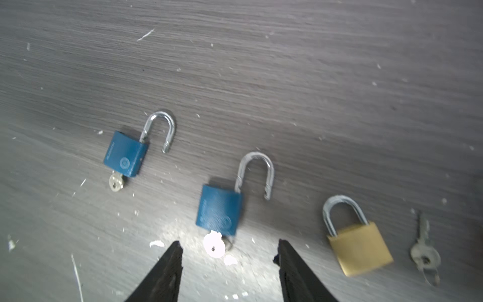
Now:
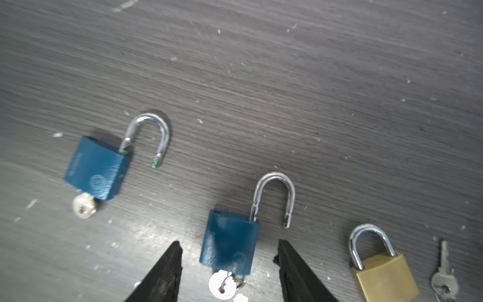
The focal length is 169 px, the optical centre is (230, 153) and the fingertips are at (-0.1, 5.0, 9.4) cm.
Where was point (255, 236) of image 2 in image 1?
[239, 205]
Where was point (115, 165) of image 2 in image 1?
[137, 151]
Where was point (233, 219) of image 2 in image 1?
[222, 190]
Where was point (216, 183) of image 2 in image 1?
[210, 164]
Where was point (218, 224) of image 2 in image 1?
[209, 195]
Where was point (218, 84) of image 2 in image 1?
[211, 85]
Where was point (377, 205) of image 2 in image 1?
[352, 180]
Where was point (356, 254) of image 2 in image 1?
[330, 223]
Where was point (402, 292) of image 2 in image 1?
[375, 258]
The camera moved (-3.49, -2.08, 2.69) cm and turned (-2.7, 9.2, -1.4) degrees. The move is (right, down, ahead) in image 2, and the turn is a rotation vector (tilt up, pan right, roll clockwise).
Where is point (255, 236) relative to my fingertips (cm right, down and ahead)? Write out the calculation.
Match in image 1: (239, 205)
Lens distortion: small
With the camera's turn undone = (239, 205) rotated by (2.7, -9.2, 1.4) degrees = (211, 196)
Shift in x = 211 − 255 = -44 px
Pixels from centre = 211 − 230 = -19 px
Depth = (focal length × move right − pixels from centre × move ahead) / shift = (169 × (-3.49) − (-19) × 2.69) / (-44) = (-589.81 − (-51.11)) / (-44) = -538.7 / (-44) = 12.2 cm
Right of the camera ≈ 1.8 cm
Down from the camera ≈ 5.6 cm
Offset = (right, down, depth) − fingertips = (1.8, 5.6, 12.2) − (-0.1, 5.0, 9.4) = (1.9, 0.6, 2.8) cm
Between the fingers? no
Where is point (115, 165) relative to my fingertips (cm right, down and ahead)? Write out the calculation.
Match in image 1: (137, 151)
Lens distortion: small
With the camera's turn undone = (137, 151) rotated by (2.7, -9.2, 1.4) degrees = (98, 139)
Shift in y = 139 − 165 = -26 px
Pixels from centre = 139 − 153 = -14 px
Depth = (focal length × move down − pixels from centre × move ahead) / shift = (169 × (-2.08) − (-14) × 2.69) / (-26) = (-351.52 − (-37.66)) / (-26) = -313.86 / (-26) = 12.1 cm
Right of the camera = (x − centre x) × depth / focal length = (115 − 230) × 12.1 / 169 = -8.2 cm
Down from the camera = (y − centre y) × depth / focal length = (165 − 153) × 12.1 / 169 = 0.9 cm
Offset = (right, down, depth) − fingertips = (-8.2, 0.9, 12.1) − (-0.1, 5.0, 9.4) = (-8.1, -4.1, 2.7) cm
Between the fingers? no
